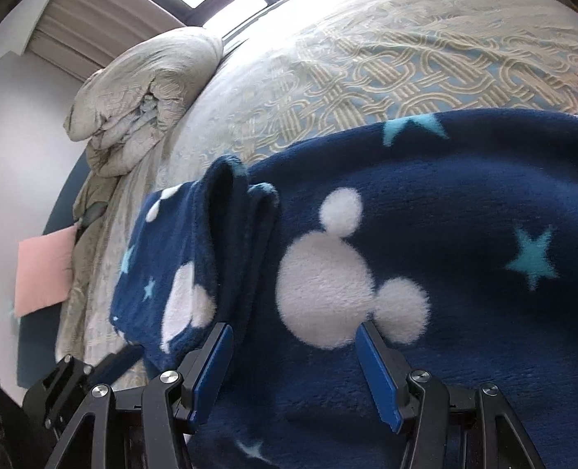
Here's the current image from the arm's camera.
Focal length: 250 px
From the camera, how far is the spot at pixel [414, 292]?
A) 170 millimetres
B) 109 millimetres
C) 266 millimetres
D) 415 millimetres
B
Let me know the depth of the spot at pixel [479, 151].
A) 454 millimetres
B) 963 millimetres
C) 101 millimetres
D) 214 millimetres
C
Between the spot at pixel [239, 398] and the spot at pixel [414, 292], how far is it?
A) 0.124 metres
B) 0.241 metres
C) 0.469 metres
A
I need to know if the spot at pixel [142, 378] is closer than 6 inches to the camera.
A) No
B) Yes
A
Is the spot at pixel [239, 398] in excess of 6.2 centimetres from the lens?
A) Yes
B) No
A
